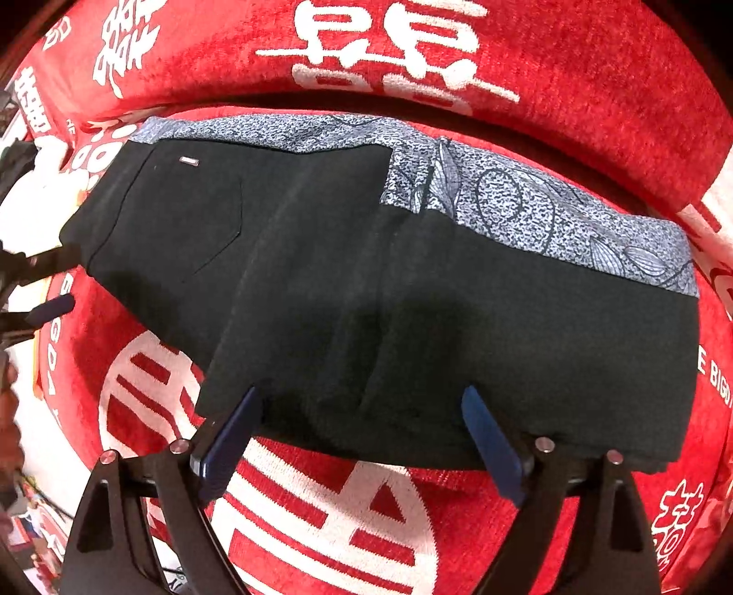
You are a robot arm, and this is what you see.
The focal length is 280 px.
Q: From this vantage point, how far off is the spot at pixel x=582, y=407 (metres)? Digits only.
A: 0.110
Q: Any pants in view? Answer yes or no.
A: yes
